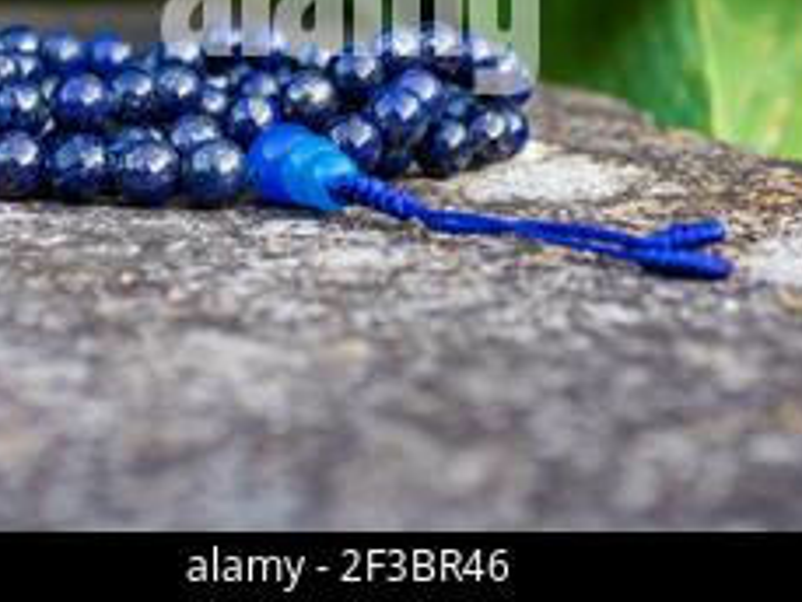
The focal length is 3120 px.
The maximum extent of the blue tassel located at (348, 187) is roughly 7 cm.
